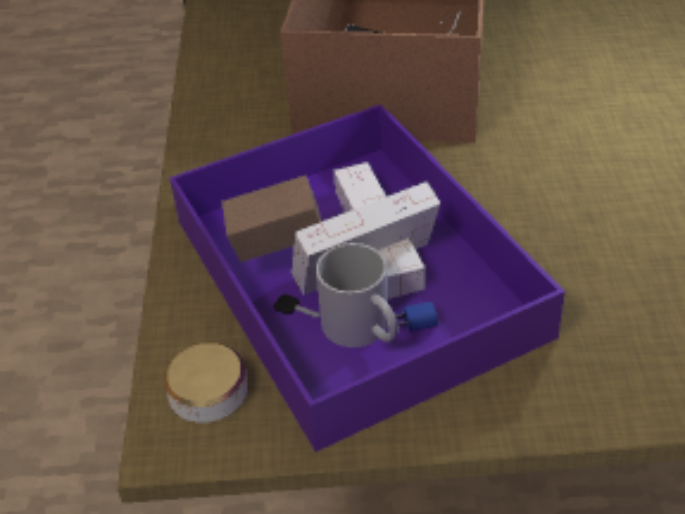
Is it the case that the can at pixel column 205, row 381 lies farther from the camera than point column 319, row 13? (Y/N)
N.
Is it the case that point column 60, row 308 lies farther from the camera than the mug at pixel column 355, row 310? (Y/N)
Y.
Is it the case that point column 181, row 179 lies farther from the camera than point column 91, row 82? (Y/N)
N.
